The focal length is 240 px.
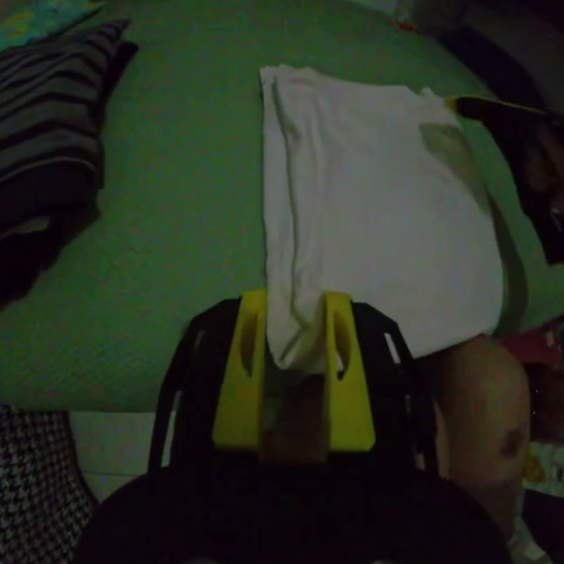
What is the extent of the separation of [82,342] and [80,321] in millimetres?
23

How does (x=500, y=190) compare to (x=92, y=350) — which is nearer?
(x=92, y=350)

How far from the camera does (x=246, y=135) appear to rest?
28.6 cm

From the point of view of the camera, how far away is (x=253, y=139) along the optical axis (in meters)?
0.287

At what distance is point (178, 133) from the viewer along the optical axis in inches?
10.66

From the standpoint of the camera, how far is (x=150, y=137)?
0.865 ft

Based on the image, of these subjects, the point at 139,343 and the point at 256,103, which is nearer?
the point at 139,343

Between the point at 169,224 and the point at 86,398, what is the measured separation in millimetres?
215

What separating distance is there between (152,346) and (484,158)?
26.76 inches

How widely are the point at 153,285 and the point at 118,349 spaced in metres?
0.077

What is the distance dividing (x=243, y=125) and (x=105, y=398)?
0.366 metres

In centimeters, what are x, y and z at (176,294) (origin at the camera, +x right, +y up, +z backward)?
(-10.7, -1.1, -23.6)

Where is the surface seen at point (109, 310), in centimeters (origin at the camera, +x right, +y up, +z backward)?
(-18.1, -2.5, -21.8)

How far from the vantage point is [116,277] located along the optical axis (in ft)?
0.741

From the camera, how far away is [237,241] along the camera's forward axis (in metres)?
0.256

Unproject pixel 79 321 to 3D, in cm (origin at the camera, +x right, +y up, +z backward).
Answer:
(-21.9, -3.5, -20.8)

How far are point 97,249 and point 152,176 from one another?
104mm

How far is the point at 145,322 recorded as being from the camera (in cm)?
22.5

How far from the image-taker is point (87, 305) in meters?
0.214

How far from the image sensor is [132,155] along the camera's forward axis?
0.836ft

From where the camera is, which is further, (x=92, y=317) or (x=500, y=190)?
(x=500, y=190)
